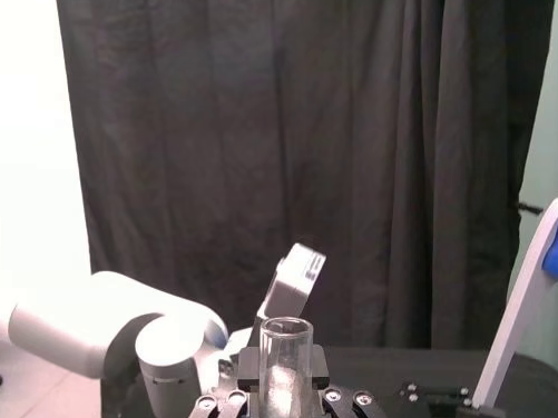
* **depth diff the spot at pixel (x=379, y=326) - the spot at pixel (x=285, y=272):** 32 in
* **depth diff the spot at pixel (x=128, y=122) - the spot at pixel (x=374, y=412):** 45 in
* **depth diff the spot at pixel (x=121, y=100) - the spot at pixel (x=275, y=390):** 45 in
* **the spot at pixel (x=379, y=326) / the spot at pixel (x=285, y=272) distance:** 35 in
